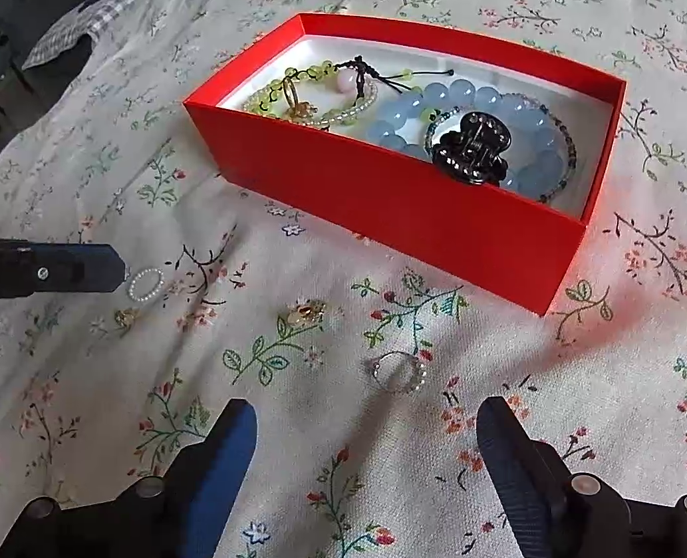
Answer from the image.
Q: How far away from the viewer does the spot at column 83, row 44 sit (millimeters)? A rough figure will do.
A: ~624 mm
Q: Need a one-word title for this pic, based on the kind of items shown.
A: Jewelry
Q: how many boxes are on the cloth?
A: There is one box.
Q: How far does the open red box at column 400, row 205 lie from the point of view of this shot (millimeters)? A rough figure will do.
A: ~142 mm
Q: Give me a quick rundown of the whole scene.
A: An open container with red sides and a white interior sits on a pale cloth with a floral pattern, holding beaded bracelets and other accessories. A few small ring-like pieces lie loose on the cloth in front of it. Dark gripper fingers reach in from the bottom and left edges.
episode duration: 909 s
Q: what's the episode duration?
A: 909 s
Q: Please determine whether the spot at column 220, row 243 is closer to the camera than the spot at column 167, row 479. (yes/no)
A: no
